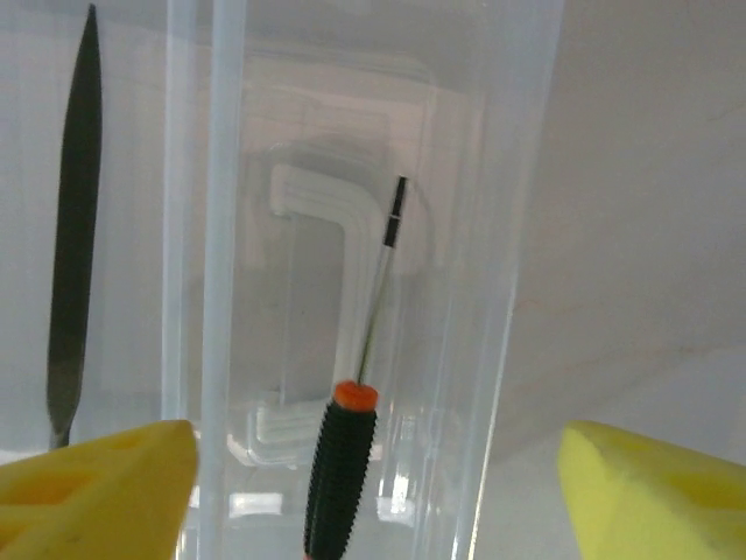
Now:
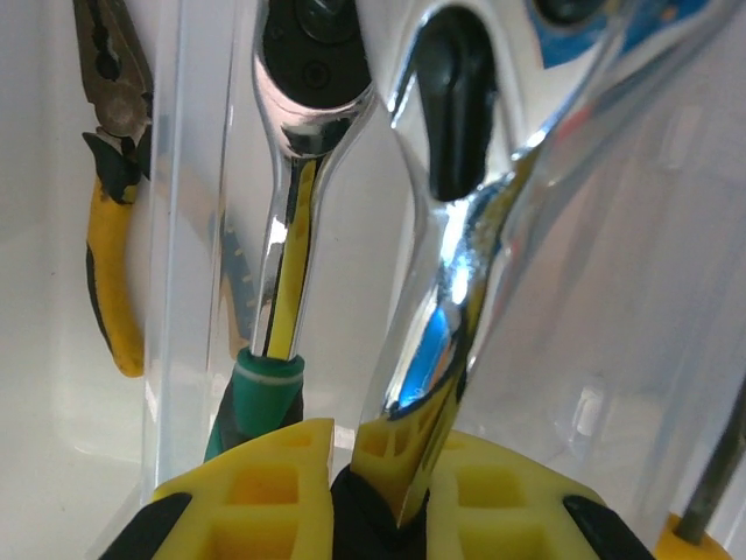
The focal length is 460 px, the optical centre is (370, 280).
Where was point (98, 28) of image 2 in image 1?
out of view
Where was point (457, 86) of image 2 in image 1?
moved
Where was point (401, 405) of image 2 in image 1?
moved
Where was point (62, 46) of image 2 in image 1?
out of view
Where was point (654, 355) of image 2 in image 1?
[319, 367]
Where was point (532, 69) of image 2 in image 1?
out of view
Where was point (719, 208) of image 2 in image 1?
[338, 241]
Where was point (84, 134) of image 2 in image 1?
out of view
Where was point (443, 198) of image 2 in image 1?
moved
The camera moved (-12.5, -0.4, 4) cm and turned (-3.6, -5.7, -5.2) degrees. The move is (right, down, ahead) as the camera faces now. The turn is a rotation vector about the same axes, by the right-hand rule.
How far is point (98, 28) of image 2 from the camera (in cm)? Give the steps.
Match in image 1: out of view, so can't triangulate
Depth ≈ 16.0 cm
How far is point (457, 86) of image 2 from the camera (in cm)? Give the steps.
Match in image 1: it moved, so can't triangulate
Depth ≈ 4.6 cm
